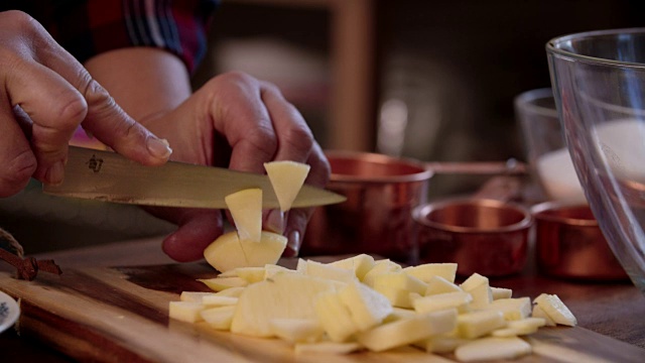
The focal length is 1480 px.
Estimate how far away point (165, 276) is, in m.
0.809
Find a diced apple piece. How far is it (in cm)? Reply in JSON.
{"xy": [407, 330], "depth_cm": 68.5}
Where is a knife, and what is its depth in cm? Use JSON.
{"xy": [166, 183], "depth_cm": 80.6}
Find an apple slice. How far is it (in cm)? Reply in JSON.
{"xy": [277, 303], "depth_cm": 71.3}
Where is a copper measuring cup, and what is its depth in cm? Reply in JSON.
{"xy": [379, 203], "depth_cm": 90.2}
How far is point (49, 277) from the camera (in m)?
0.790
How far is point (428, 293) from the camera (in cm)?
73.5
